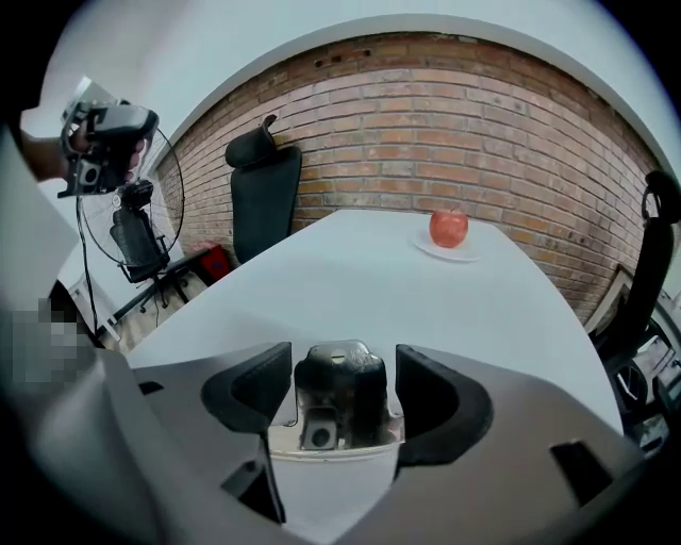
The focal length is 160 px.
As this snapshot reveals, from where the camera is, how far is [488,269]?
236 mm

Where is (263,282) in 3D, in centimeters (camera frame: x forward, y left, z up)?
(24.4, 12.7, -1.9)

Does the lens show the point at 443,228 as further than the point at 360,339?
Yes

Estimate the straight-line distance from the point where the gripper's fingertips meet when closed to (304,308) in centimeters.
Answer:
9.7

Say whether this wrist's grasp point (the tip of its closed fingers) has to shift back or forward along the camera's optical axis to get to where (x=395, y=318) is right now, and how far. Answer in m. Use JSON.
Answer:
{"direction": "forward", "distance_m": 0.067}

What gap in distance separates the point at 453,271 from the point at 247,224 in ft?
2.680

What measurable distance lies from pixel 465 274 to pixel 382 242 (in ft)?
0.584

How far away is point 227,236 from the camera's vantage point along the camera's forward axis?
1087mm

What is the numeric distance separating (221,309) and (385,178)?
2.050ft

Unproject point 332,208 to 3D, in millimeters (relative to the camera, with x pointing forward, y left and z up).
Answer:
(681, 43, 277)

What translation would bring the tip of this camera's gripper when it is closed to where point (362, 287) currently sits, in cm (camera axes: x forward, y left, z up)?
(11.6, -3.5, 3.0)

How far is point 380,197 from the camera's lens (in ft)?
1.919

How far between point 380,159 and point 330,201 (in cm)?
26.9

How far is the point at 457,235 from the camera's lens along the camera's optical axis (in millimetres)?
269

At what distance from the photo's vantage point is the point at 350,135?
499 mm

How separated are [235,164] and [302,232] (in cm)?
58.1

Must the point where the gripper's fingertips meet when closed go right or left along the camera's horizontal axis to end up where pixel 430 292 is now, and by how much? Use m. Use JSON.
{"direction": "right", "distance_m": 0.128}

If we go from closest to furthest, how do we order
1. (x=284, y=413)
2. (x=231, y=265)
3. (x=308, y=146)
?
(x=284, y=413) → (x=308, y=146) → (x=231, y=265)

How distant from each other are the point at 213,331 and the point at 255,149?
2.183ft

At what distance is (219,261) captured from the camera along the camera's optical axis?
1.131m

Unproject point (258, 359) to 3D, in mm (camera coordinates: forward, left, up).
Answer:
(70, 42, -44)

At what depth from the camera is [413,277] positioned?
0.769 feet

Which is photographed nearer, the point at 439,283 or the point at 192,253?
the point at 439,283

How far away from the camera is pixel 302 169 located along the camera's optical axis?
63.4 cm

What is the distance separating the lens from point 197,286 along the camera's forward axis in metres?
1.455

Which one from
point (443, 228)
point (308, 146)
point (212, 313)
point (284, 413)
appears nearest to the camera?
point (284, 413)

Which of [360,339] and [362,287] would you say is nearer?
[360,339]
